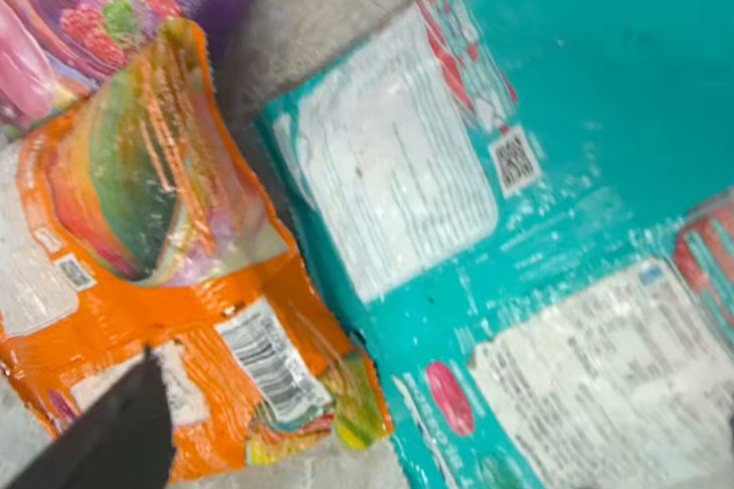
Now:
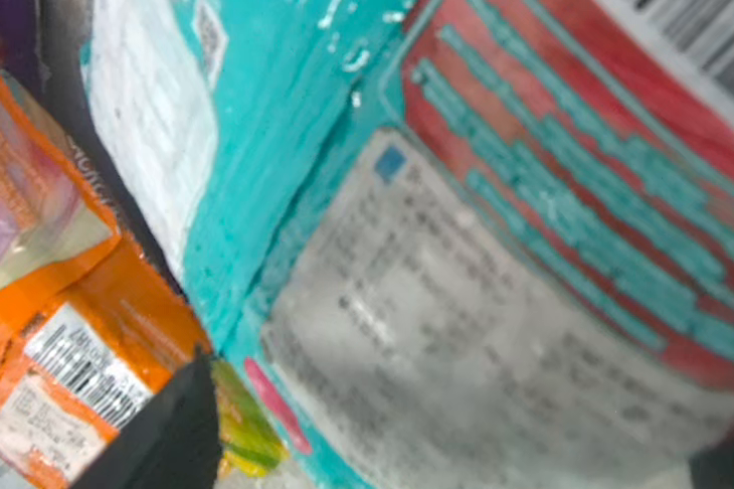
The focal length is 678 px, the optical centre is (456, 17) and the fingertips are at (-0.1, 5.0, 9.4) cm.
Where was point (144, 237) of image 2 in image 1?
[310, 255]
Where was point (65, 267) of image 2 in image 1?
[262, 268]
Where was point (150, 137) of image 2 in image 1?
[402, 199]
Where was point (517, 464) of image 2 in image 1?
[649, 450]
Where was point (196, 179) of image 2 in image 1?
[454, 241]
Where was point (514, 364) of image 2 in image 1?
[684, 392]
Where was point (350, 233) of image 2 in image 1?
[599, 303]
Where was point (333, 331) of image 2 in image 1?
[553, 356]
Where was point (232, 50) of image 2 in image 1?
[542, 181]
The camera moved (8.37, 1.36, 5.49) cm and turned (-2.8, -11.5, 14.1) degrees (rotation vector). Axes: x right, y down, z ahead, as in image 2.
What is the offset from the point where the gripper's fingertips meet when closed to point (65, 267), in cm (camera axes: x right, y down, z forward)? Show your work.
Same point in image 1: (262, 268)
Lens distortion: small
Corrected for the turn = (262, 268) rotated by (2.8, 11.5, -14.1) degrees = (463, 246)
Parallax in x = 463 - 65 = 398 px
Pixels from centre = 463 - 456 = 7 px
Depth = (focal length * move right - pixels from centre * move ahead) / parallax = (678 * 8.37 - 7 * 5.49) / 398 = (5674.86 - 38.43) / 398 = 5636.43 / 398 = 14.2 cm
Right of the camera ~ -8.2 cm
Down from the camera ~ 4.9 cm
Offset = (right, down, depth) - fingertips = (-8.2, 4.9, 14.2) - (-0.1, 5.0, 9.4) = (-8.1, -0.1, 4.8) cm
Is that point where the fingertips would close? no
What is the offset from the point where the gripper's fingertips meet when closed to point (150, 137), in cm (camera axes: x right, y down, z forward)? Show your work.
Same point in image 1: (402, 199)
Lens distortion: small
Corrected for the turn = (402, 199) rotated by (2.8, 11.5, -14.1) degrees = (579, 157)
Parallax in x = 579 - 150 = 429 px
Pixels from centre = 579 - 456 = 123 px
Depth = (focal length * move right - pixels from centre * move ahead) / parallax = (678 * 8.37 - 123 * 5.49) / 429 = (5674.86 - 675.27) / 429 = 4999.59 / 429 = 11.7 cm
Right of the camera ~ -5.3 cm
Down from the camera ~ 1.9 cm
Offset = (right, down, depth) - fingertips = (-5.3, 1.9, 11.7) - (-0.1, 5.0, 9.4) = (-5.2, -3.1, 2.3) cm
Is that point where the fingertips would close? no
